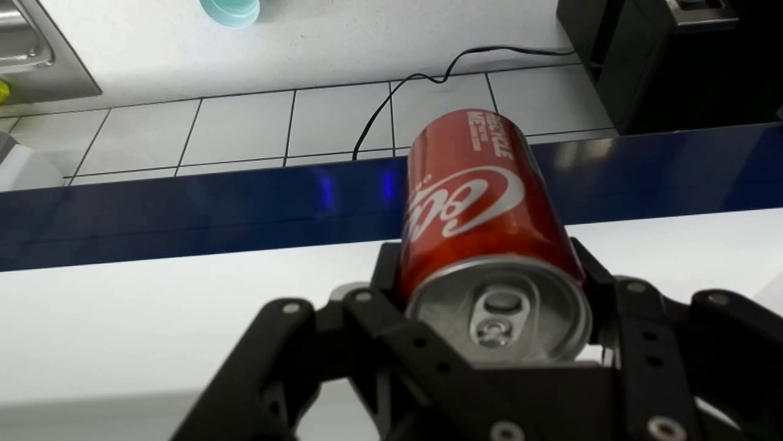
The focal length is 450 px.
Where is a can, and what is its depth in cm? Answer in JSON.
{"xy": [490, 268], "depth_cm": 12.1}
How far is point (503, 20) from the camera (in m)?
0.843
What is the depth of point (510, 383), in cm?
9.1
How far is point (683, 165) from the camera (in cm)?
29.7
